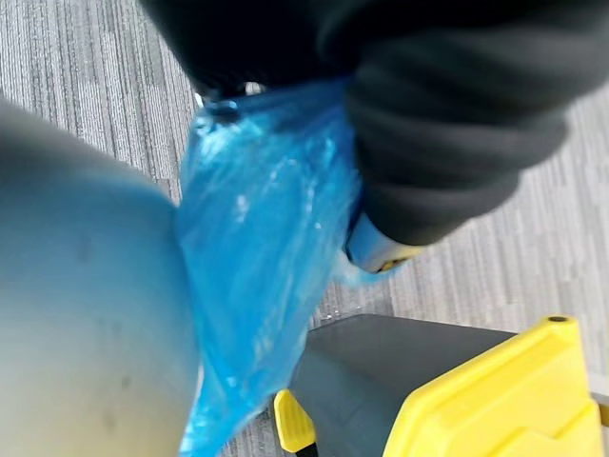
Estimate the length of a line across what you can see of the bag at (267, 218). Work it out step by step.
Physical span ≈ 9.4 cm
Endpoints: (265, 93), (270, 394)
Span in pixels = √((270 - 265)² + (394 - 93)²) = 301 px
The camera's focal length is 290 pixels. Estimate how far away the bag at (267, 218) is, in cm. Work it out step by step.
Distance = focal length × physical span / span in pixels = 290 × 9.4 / 301 = 9.1 cm
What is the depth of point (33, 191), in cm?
10.1
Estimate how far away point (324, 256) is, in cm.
8.8
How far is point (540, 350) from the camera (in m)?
0.30
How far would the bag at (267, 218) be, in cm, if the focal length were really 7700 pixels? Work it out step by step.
Distance = focal length × physical span / span in pixels = 7700 × 9.4 / 301 = 240.5 cm
